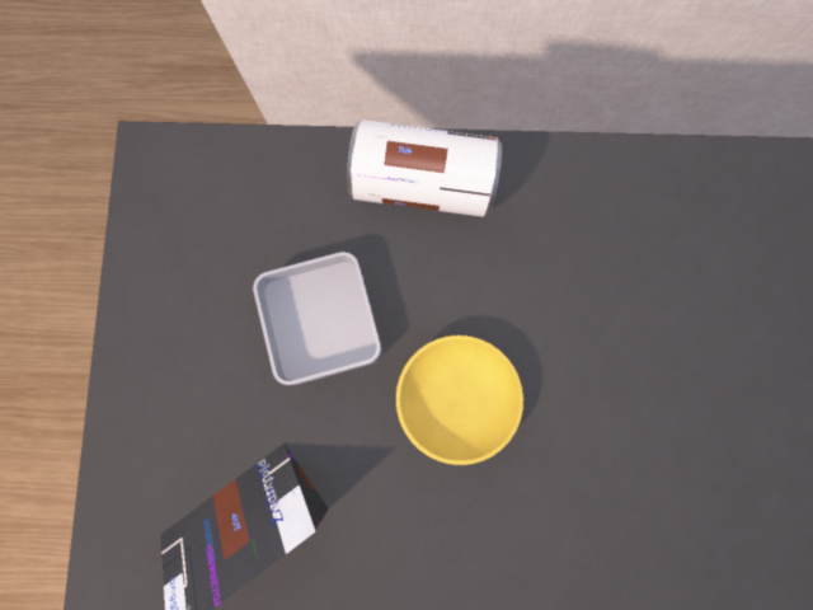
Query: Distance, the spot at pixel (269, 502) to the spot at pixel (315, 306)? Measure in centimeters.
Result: 16.4 cm.
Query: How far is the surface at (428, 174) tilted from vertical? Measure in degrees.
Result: 60°.
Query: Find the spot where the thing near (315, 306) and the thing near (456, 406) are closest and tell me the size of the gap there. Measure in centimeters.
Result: 2.4 cm.
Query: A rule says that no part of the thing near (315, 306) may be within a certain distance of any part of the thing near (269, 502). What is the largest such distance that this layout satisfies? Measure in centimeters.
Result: 5.0 cm.
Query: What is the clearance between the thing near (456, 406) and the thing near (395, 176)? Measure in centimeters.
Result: 10.4 cm.
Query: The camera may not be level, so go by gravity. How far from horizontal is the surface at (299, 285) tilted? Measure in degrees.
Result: 0°.
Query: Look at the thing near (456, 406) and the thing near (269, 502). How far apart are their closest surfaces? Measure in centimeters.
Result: 9.0 cm.
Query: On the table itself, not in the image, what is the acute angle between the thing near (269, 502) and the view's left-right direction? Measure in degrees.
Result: 36°.
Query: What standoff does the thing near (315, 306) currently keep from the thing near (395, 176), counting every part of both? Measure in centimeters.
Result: 4.7 cm.
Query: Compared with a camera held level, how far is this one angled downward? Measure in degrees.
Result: 82°.
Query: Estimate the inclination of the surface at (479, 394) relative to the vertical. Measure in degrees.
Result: 90°.
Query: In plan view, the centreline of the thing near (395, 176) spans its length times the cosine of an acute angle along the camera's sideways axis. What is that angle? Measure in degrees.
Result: 8°.
